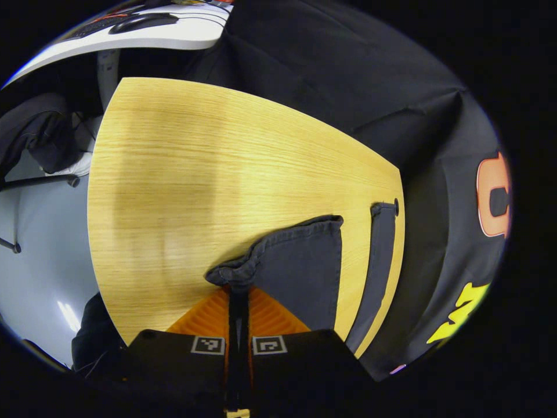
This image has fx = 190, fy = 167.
- Pixel <217, 251> or pixel <144, 184>: which one is farther away from the camera?
= pixel <217, 251>
